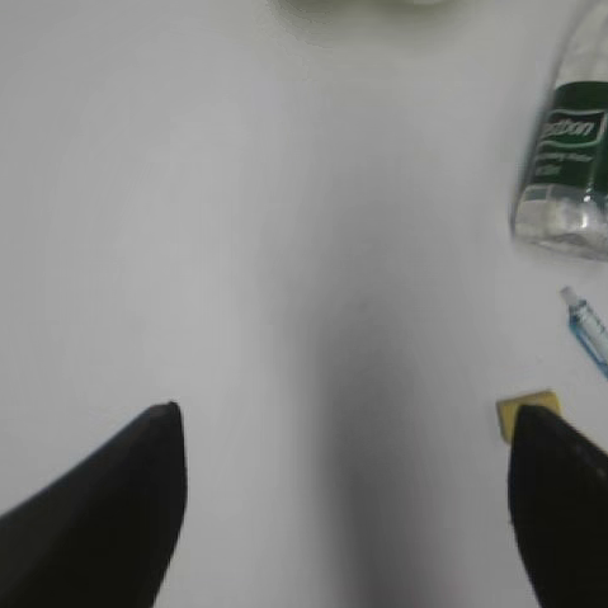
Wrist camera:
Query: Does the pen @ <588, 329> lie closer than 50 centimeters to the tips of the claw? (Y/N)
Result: Y
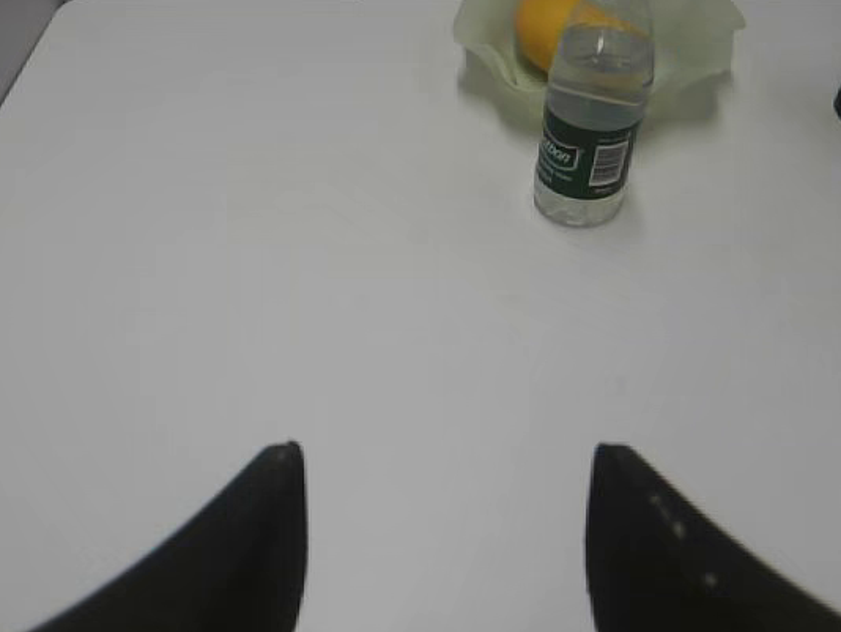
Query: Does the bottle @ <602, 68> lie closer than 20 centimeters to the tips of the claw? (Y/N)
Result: N
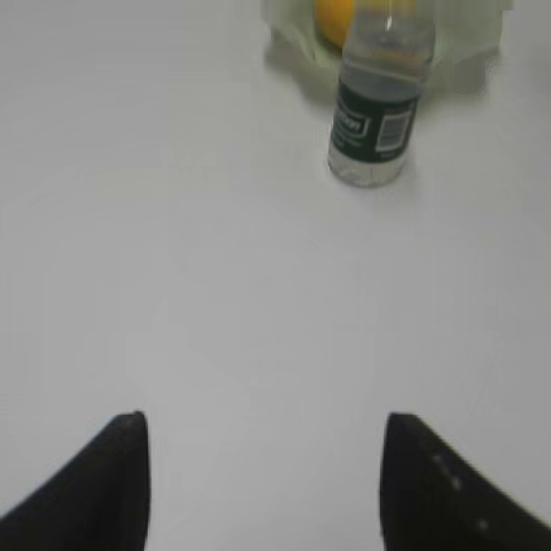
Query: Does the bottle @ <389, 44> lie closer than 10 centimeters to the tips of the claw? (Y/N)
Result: N
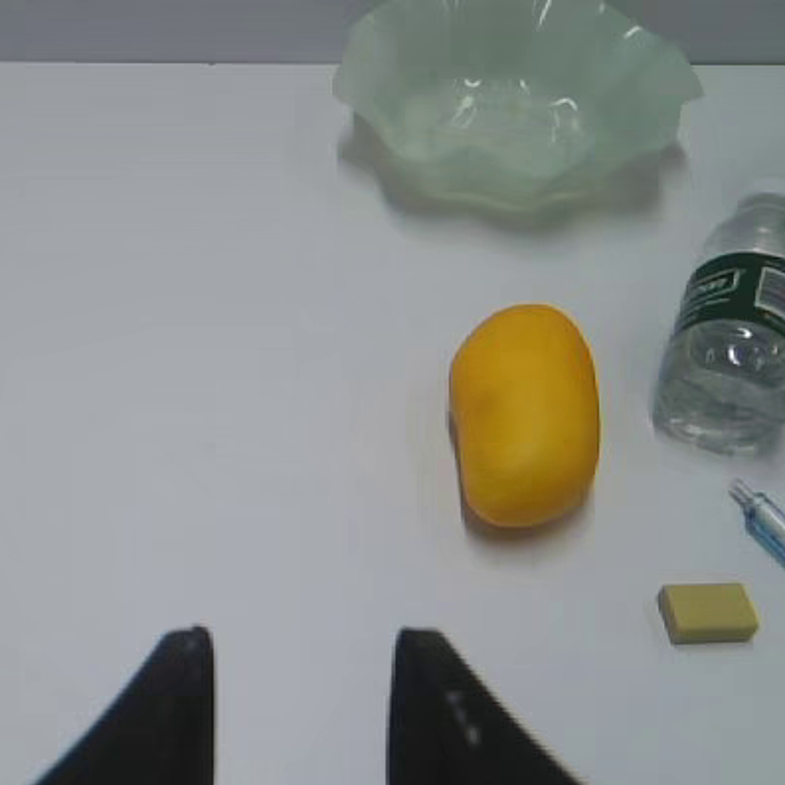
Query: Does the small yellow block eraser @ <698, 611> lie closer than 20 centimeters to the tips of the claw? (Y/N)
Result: N
